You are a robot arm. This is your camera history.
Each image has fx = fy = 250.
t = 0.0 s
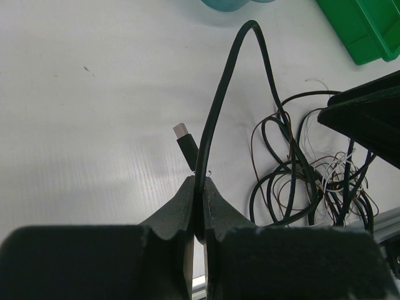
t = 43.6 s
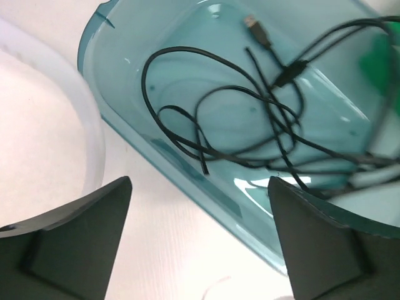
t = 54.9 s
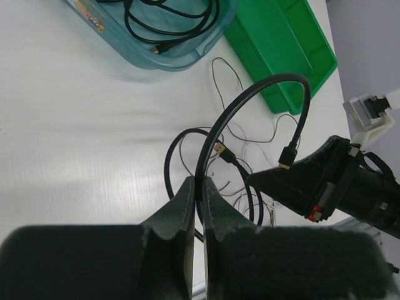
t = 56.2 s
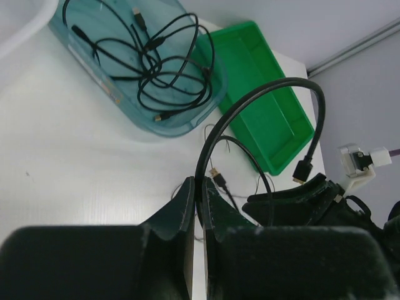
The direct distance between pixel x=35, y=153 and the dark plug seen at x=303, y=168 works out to thirty-eight centimetres.
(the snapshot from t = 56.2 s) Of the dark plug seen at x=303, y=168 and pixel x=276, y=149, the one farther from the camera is pixel x=276, y=149.
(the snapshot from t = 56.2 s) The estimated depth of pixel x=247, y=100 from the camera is thirteen centimetres.
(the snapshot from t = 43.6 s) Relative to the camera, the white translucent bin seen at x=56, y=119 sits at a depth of thirty-two centimetres.
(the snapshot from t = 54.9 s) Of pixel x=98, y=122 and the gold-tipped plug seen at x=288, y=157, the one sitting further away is pixel x=98, y=122.
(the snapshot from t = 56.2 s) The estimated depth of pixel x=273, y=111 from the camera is seventy-three centimetres.
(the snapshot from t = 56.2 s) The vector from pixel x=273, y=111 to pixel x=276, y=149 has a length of eleven centimetres.
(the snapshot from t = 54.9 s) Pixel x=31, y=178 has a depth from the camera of thirty centimetres.
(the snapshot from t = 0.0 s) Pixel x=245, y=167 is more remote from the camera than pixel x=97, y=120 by six centimetres.
